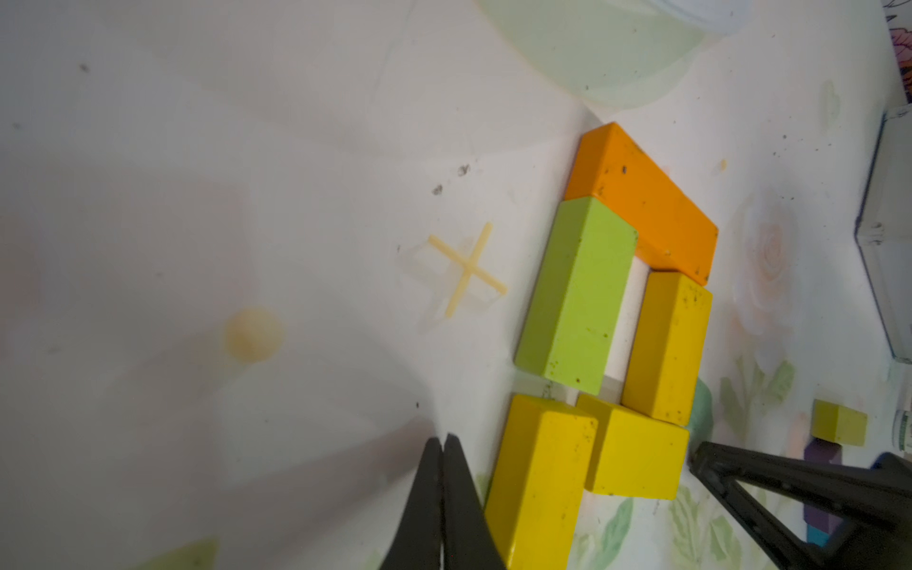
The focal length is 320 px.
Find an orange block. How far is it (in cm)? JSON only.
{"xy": [615, 175], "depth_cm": 11.6}
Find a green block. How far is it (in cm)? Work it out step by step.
Location: (568, 331)
Edge pixels: (555, 381), (604, 205)
Size in the image = sqrt((604 - 555)^2 + (381 - 205)^2) = 183 px
Physical size: about 6.0 cm
Depth = focal length * physical size / size in the image = 320 * 6.0 / 183 = 10.5 cm
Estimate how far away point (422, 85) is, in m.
0.09
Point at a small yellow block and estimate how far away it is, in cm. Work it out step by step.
Location: (660, 384)
Edge pixels: (653, 417), (684, 275)
Size in the image = sqrt((684 - 653)^2 + (417 - 275)^2) = 145 px
Physical size: about 5.8 cm
Depth = focal length * physical size / size in the image = 320 * 5.8 / 145 = 12.8 cm
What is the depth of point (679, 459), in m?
0.14
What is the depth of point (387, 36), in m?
0.09
